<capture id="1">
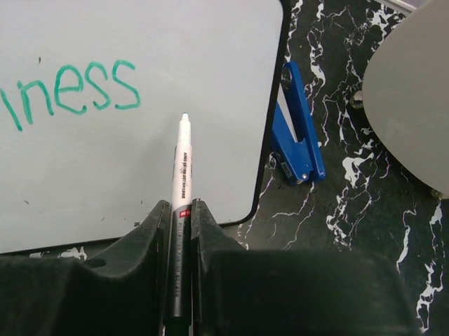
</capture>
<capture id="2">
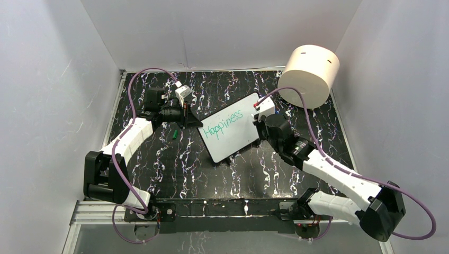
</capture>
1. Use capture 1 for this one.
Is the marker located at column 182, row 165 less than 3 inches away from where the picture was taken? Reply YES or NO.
NO.
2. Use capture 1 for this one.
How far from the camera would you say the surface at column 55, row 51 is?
7 inches.
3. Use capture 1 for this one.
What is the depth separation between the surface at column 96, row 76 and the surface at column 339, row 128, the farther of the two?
9 inches.
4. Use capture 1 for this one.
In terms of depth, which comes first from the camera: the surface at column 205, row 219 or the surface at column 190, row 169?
The surface at column 205, row 219.
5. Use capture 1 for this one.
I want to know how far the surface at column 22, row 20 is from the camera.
6 inches.
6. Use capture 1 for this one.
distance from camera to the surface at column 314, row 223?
14 inches.
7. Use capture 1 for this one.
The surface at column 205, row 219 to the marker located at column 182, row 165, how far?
2 inches.
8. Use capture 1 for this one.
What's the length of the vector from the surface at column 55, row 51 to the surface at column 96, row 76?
1 inch.
